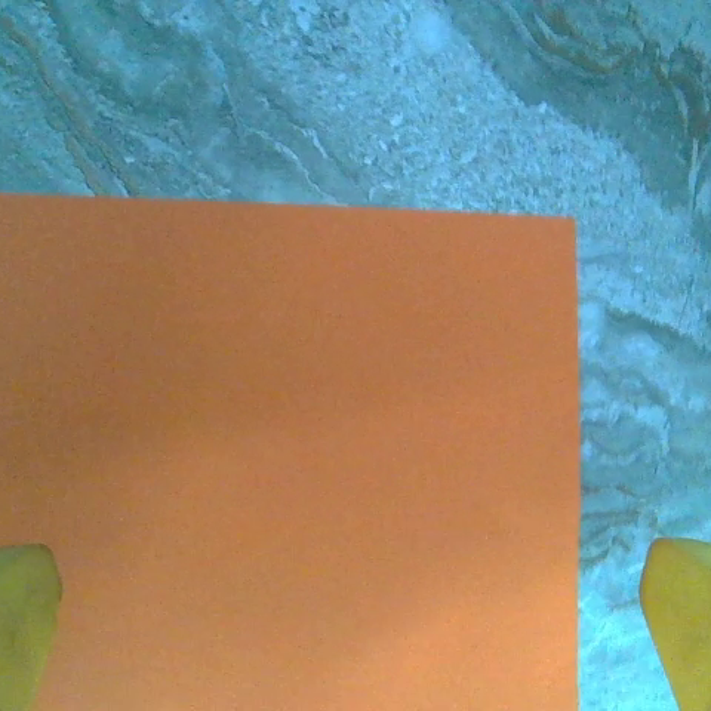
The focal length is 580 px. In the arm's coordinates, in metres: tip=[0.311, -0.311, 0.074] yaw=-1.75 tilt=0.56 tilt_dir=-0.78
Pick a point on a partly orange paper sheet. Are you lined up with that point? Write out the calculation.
Partly orange paper sheet: at (280, 428)
Going straight down, the gripper lands at: (271, 498)
Gap right in the picture ≈ 0.002 m
Gap up in the picture ≈ 0.018 m
Picture right, in the arm's axes = (cos(yaw), sin(yaw)) = (cos(-1.75), sin(-1.75)) = (-0.178, -0.984)
Picture up, in the arm's axes = (-sin(yaw), cos(yaw)) = (0.984, -0.178)
Move = gap right · picture right + gap up · picture up = 0.002 · (-0.178, -0.984) + 0.018 · (0.984, -0.178) = (0.017, -0.005) m
Goal = tip + move = (0.311, -0.311) + (0.017, -0.005) = (0.328, -0.316) m
Distance to move = √(0.017² + (-0.005)²) = 0.018 m
Lined up (within 0.02 m)? 0.018 < 0.02, so yes
